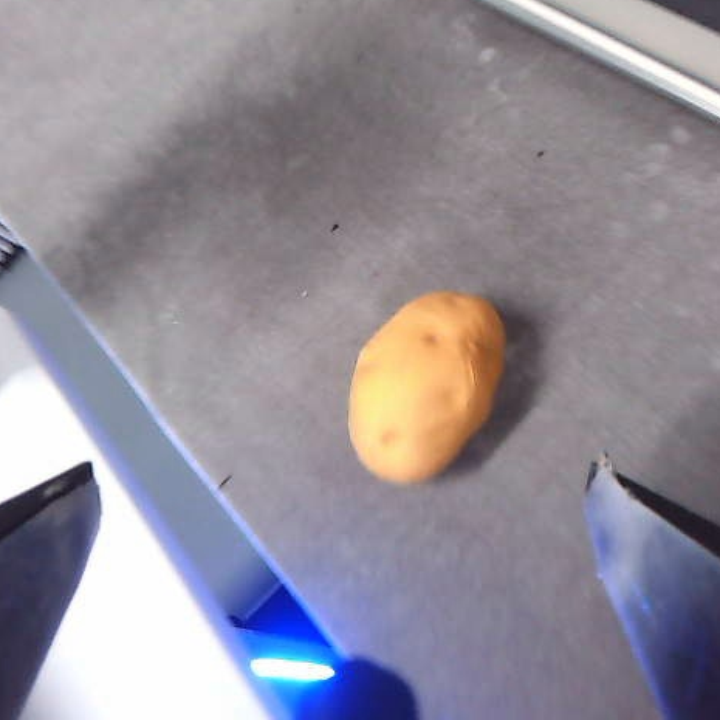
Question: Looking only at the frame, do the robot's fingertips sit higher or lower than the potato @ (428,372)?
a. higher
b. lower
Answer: b

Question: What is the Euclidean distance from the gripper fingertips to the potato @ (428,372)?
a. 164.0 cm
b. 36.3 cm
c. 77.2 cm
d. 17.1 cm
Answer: d

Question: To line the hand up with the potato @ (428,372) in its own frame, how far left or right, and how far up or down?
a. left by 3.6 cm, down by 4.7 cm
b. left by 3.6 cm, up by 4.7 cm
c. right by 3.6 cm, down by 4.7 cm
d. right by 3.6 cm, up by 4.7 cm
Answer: c

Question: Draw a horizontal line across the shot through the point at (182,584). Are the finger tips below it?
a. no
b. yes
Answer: a

